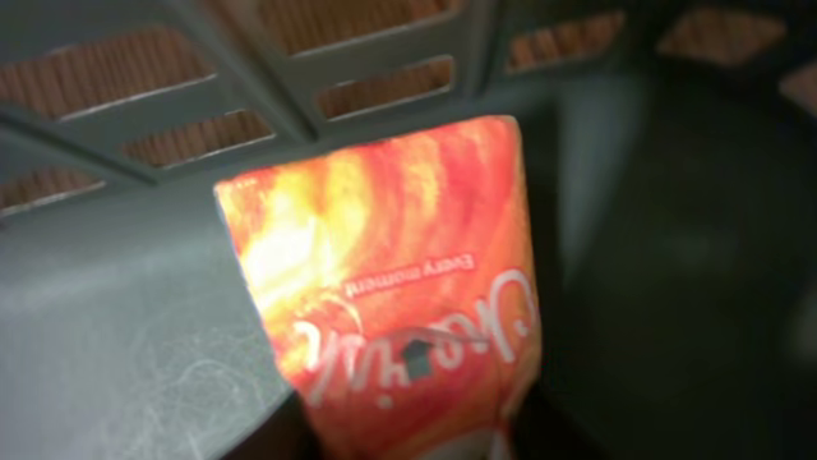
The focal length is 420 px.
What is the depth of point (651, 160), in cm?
10.1
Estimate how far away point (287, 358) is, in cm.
6.7
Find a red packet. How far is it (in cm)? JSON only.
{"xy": [381, 228], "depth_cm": 6.8}
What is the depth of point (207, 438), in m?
0.095
